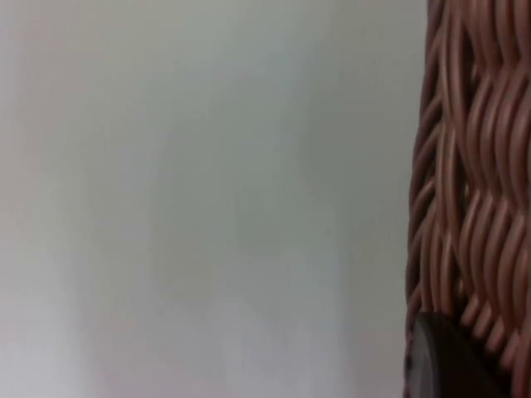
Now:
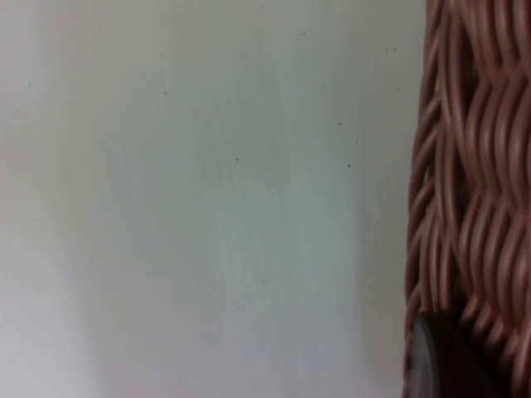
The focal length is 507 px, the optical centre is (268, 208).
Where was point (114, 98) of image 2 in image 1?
[294, 223]
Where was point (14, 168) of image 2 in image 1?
[211, 267]
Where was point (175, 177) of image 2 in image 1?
[322, 297]
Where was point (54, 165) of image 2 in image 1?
[240, 269]
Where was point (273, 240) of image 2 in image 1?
[384, 368]
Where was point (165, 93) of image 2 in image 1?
[329, 226]
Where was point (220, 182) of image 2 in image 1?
[353, 308]
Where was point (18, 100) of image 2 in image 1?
[228, 212]
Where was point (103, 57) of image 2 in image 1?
[294, 190]
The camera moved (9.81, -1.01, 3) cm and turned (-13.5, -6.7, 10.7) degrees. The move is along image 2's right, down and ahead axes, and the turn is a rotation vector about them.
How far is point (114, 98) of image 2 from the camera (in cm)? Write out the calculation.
Match in image 1: (294, 223)
Lens distortion: small
Corrected for the turn = (294, 223) rotated by (13.5, 6.7, -10.7) degrees = (346, 91)
Disparity in x = 346 - 114 = 232 px
Pixels from centre = 346 - 268 = 78 px
Depth = (focal length * move right - pixels from centre * move ahead) / disparity = (507 * 9.81 - 78 * 3) / 232 = (4973.67 - 234) / 232 = 4739.67 / 232 = 20.4 cm
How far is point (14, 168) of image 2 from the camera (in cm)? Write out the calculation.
Match in image 1: (211, 267)
Lens distortion: small
Corrected for the turn = (211, 267) rotated by (13.5, 6.7, -10.7) degrees = (271, 152)
Disparity in x = 271 - 14 = 257 px
Pixels from centre = 271 - 268 = 3 px
Depth = (focal length * move right - pixels from centre * move ahead) / disparity = (507 * 9.81 - 3 * 3) / 257 = (4973.67 - 9) / 257 = 4964.67 / 257 = 19.3 cm
